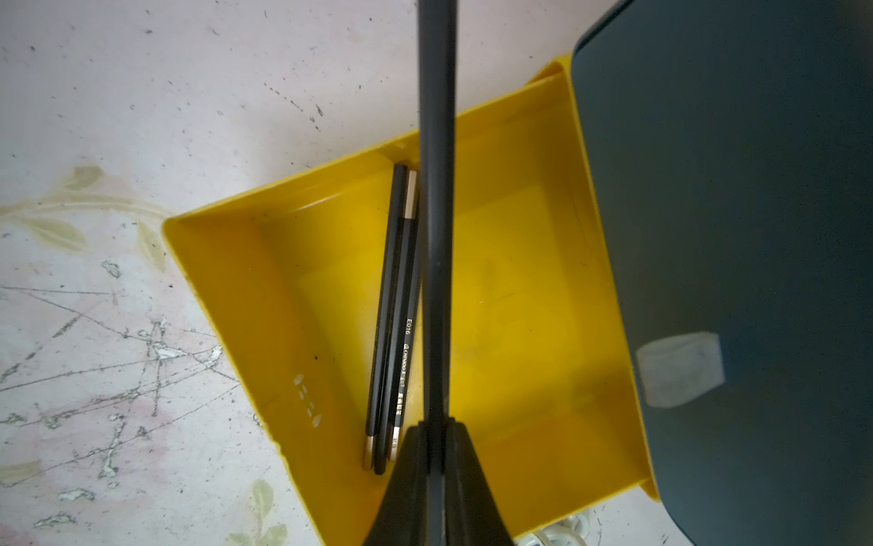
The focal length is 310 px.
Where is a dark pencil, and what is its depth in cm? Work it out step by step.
Location: (407, 224)
Edges: (381, 473), (416, 172)
Apparent size = sqrt((416 - 381)^2 + (473 - 172)^2) = 303 px
True size ≈ 17.6 cm
Distance from the camera = focal length * true size / apparent size = 310 * 17.6 / 303 = 18.0 cm
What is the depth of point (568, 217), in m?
0.190
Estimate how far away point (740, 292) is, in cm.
7.6
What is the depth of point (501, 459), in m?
0.193
